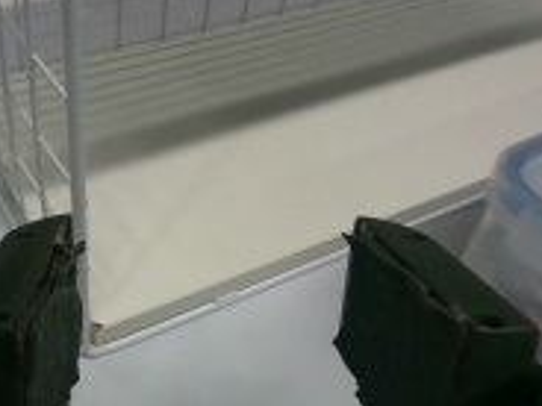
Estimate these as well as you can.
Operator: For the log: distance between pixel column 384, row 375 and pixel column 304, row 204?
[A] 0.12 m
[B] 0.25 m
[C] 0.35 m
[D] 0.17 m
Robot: D
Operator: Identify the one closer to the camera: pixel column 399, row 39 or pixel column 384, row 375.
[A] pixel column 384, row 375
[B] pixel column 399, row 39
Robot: A
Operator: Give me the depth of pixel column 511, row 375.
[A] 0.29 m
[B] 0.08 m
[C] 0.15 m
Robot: B
